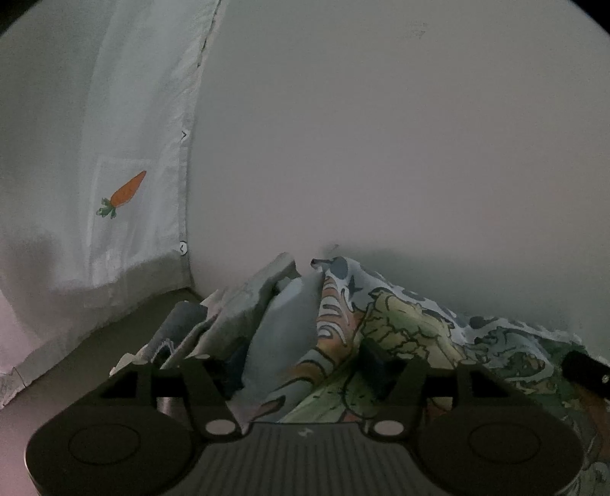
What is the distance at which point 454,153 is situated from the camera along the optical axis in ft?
0.45

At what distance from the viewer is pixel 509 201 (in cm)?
12.7

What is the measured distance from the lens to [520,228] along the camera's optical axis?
0.419 ft

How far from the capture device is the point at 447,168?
0.14 metres

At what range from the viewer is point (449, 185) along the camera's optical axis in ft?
0.48

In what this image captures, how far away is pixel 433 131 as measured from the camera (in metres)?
0.14

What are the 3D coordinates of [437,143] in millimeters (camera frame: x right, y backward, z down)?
(79, -140, -78)

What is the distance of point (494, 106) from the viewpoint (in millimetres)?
109

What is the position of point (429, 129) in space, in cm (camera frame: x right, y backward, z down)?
(7.5, -13.9, -8.6)

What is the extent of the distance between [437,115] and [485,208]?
61 mm

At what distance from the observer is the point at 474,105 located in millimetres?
116

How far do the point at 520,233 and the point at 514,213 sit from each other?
0.49 inches

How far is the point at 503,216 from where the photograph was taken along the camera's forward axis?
133 mm

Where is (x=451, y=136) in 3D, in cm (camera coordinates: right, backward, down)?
(8.7, -13.3, -8.1)
